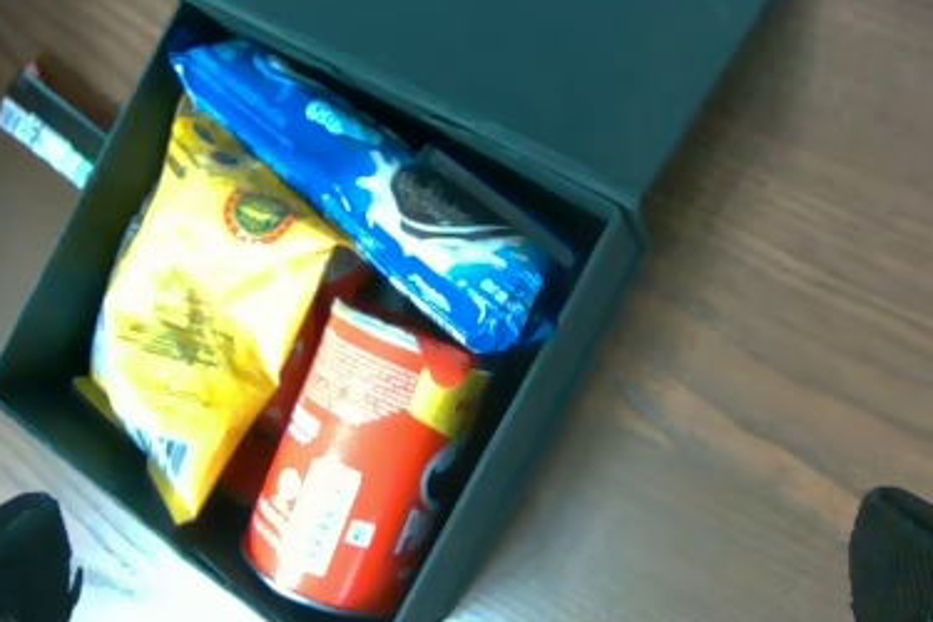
Q1. Does a 2 inches opening suffice to grasp the blue foil snack packet @ column 436, row 240 across its width?
A1. yes

Q2. What depth does the camera see the yellow snack packet @ column 220, row 269 at?
A2. about 11.6 inches

